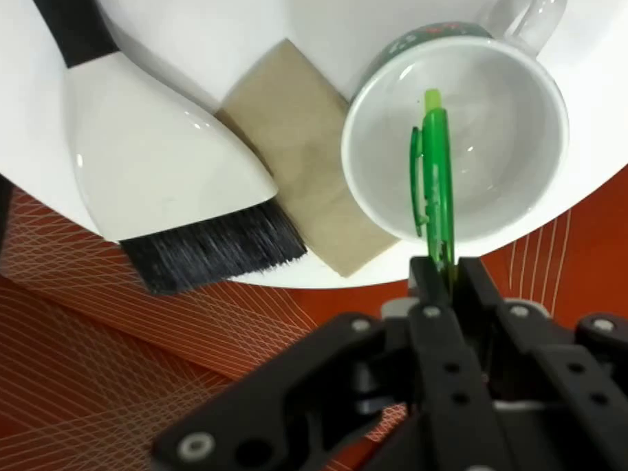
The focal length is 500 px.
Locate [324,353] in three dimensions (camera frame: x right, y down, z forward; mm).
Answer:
(2, 25, 109)

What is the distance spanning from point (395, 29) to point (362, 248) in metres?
0.169

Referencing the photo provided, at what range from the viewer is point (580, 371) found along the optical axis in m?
0.093

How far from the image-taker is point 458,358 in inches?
3.87

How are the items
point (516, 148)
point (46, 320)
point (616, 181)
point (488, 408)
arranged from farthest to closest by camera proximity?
1. point (46, 320)
2. point (616, 181)
3. point (516, 148)
4. point (488, 408)

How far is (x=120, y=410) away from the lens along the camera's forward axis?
78.9 cm

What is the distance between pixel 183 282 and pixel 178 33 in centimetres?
19.4

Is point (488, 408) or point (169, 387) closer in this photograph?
point (488, 408)

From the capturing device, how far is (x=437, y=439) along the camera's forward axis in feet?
0.246

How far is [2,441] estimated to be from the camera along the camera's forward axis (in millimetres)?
703

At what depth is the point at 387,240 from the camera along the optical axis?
0.401 m

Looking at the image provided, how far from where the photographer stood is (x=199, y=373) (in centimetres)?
88.0

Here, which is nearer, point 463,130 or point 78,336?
point 463,130

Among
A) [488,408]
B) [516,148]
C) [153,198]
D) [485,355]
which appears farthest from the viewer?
[153,198]

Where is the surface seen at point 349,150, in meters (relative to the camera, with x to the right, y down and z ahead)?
(0.020, -0.047, 0.279)

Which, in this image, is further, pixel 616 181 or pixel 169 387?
pixel 169 387

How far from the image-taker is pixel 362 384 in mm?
120

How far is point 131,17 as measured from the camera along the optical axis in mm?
331

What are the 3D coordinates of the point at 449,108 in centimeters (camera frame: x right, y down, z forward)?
(9.1, -8.6, 33.3)

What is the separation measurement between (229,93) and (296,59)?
2.09 inches

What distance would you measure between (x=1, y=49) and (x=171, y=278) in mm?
196

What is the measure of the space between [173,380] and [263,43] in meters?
0.667

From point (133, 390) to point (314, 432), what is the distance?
2.589 ft
